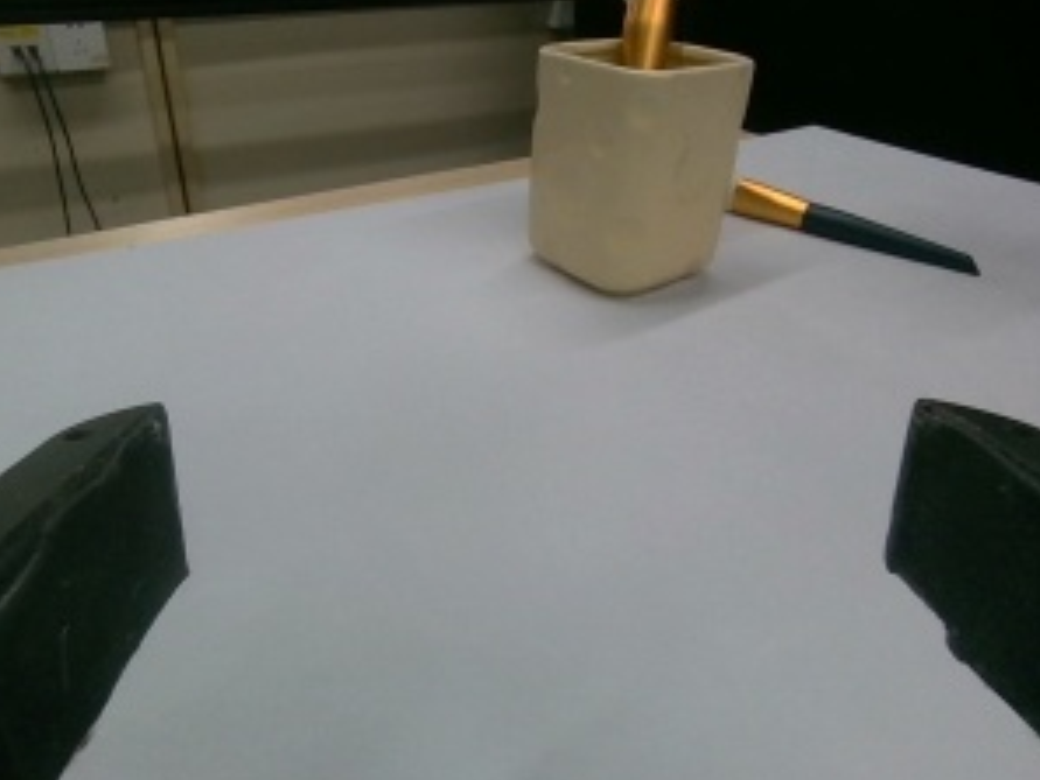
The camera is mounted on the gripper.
Looking through the camera, the cream square cup is about 33.3 centimetres away.
In the real scene, the gold ferrule @ (761, 201) and the cream square cup @ (635, 134) are separated by 18.0 centimetres, point to point.
The cream square cup is approximately 9.7 centimetres in width.
